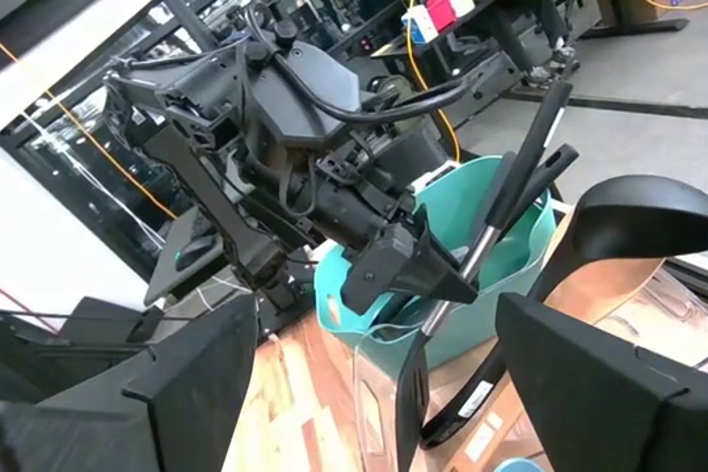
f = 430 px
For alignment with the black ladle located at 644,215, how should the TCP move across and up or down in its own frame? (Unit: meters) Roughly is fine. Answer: Right: 0.17 m / down: 0.02 m
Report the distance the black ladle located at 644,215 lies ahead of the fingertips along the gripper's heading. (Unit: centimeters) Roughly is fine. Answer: 15 cm
